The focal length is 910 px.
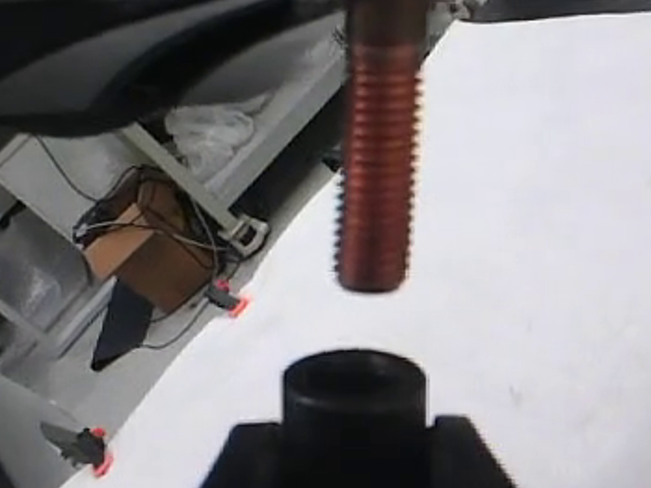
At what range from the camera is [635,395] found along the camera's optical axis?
41.6 cm

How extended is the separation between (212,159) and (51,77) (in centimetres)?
242.4

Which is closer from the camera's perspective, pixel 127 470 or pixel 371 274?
pixel 371 274

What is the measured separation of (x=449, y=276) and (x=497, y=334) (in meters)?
0.072

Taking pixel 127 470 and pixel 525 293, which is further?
pixel 127 470

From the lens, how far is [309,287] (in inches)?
26.28

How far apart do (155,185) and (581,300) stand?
2111 mm

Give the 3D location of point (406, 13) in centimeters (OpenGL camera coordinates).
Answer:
(1.0, 2.8, -11.0)

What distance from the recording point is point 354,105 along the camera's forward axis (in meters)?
0.112

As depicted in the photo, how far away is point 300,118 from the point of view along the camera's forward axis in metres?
2.522

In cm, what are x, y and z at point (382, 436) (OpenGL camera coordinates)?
(0.6, -2.2, -10.3)

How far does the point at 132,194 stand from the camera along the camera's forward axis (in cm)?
244.2

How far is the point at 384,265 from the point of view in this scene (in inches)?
4.51

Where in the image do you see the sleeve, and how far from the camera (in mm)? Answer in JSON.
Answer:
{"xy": [354, 393], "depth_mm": 107}

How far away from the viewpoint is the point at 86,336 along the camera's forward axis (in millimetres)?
3064

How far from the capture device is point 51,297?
324.9 centimetres

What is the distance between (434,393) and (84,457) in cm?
33.7

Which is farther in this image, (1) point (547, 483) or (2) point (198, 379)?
(2) point (198, 379)
